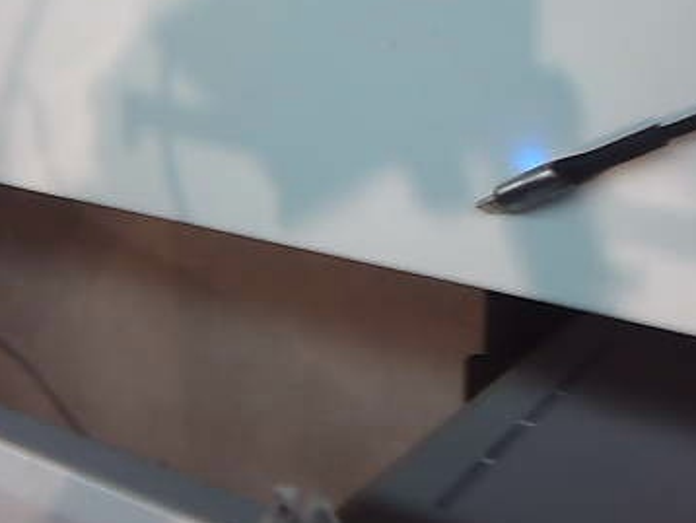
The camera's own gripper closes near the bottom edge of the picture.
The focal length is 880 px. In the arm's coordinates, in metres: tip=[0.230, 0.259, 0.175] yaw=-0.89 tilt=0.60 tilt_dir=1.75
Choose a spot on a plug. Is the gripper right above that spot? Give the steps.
Plug: at (560, 174)
Going straight down, the gripper lands at: (656, 198)
Gap right in the picture ≈ -0.022 m
Gap up in the picture ≈ 0.005 m
Picture right, in the arm's axes = (cos(yaw), sin(yaw)) = (cos(-0.89), sin(-0.89)) = (0.629, -0.777)
Picture up, in the arm's axes = (-sin(yaw), cos(yaw)) = (0.777, 0.629)
Move = gap right × picture right + gap up × picture up = -0.022 × (0.629, -0.777) + 0.005 × (0.777, 0.629) = (-0.010, 0.020) m
Goal = tip + move = (0.230, 0.259) + (-0.010, 0.020) = (0.220, 0.279) m
Length of the move = √((-0.010)² + 0.020²) = 0.022 m
Lined up (within 0.02 m)? 0.022 ≥ 0.02, so no
